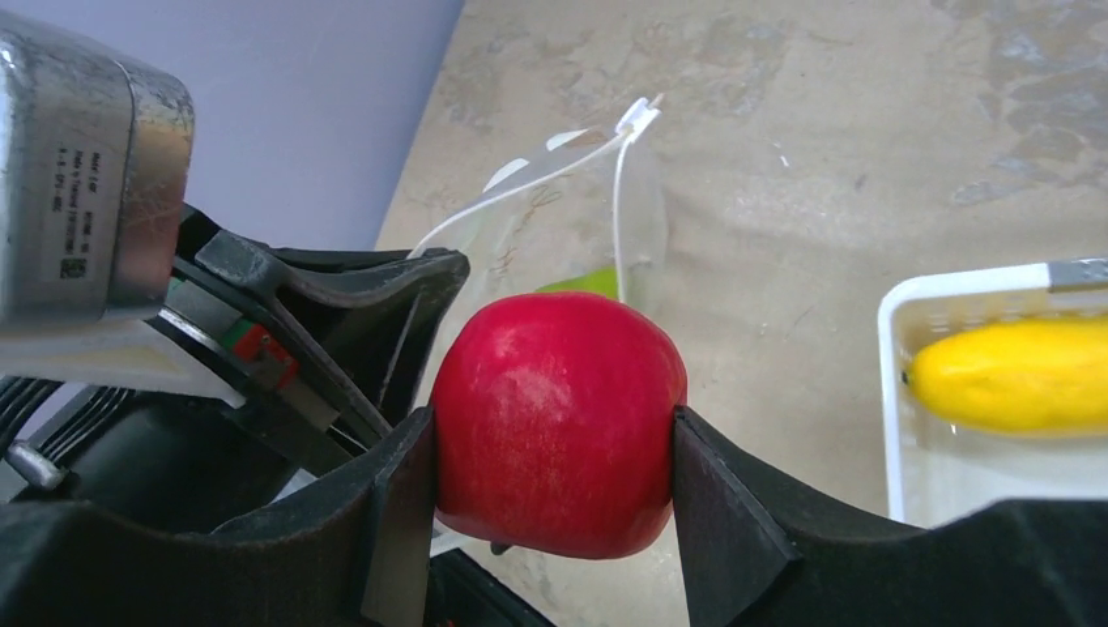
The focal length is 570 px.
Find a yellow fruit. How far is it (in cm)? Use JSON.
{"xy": [1009, 379], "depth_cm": 25.0}
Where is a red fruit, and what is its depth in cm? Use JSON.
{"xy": [559, 391], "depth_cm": 12.2}
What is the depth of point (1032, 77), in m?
0.32
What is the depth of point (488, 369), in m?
0.13
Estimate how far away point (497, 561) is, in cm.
47.3
